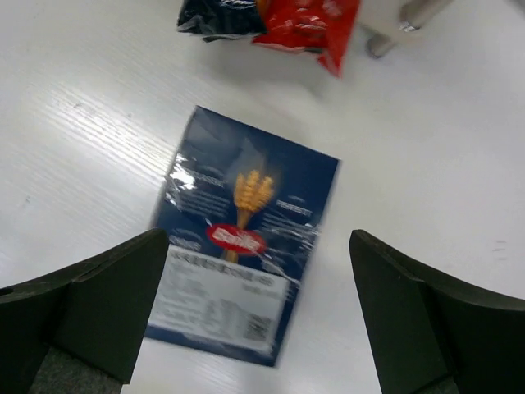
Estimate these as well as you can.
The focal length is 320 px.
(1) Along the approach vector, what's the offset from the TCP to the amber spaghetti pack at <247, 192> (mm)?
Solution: 101 mm
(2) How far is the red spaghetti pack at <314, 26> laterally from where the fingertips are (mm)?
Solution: 42 mm to the right
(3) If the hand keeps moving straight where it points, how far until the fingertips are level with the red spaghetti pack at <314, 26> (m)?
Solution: 0.201 m
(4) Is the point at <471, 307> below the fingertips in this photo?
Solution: yes
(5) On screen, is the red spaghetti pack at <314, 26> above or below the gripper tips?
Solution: above
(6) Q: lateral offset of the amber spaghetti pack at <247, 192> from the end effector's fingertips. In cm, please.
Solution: 1.5 cm to the left
